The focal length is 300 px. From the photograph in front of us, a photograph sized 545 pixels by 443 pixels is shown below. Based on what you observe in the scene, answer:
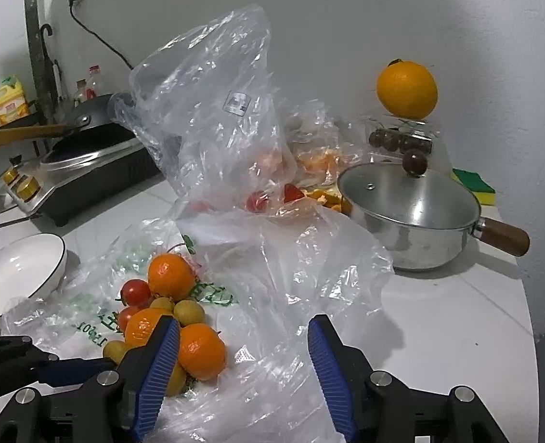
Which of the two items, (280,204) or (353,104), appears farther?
(353,104)

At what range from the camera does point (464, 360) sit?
7.34 inches

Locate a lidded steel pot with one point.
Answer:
[411, 216]

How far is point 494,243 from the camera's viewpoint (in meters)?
0.25

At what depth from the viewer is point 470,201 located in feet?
0.91

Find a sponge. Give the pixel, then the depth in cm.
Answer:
(473, 180), 44.3 cm

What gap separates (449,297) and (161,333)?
269 mm

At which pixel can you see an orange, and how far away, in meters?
[406,88], 0.363 meters

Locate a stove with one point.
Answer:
[79,168]

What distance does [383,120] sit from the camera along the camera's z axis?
443 mm

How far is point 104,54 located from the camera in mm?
751

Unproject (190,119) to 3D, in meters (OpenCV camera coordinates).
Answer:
(-0.104, -0.136, 0.362)

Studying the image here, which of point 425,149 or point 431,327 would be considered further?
point 425,149

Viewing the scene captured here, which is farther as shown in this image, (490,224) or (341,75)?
(341,75)

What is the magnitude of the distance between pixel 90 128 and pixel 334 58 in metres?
0.51

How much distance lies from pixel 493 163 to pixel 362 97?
0.942 feet

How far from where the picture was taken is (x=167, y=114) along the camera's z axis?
0.36 m

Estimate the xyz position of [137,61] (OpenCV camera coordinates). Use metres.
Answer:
(-0.381, -0.481, 0.716)

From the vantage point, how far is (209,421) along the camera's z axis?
160 millimetres

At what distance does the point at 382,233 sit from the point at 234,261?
0.452 feet

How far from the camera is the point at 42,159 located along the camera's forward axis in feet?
1.55
